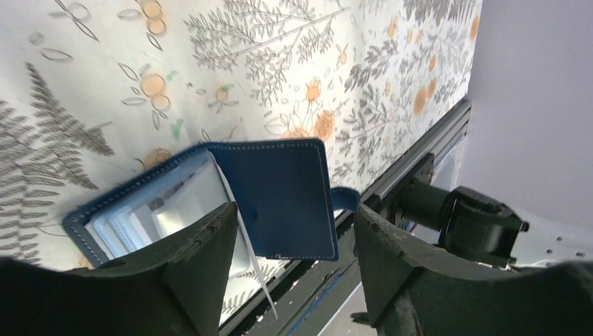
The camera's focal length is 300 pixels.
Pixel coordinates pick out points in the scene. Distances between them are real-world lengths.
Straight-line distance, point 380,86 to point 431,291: 30.5 cm.
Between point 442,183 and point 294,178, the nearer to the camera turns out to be point 294,178.
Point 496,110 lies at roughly 60.6 cm from the camera.
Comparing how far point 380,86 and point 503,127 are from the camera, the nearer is point 380,86.
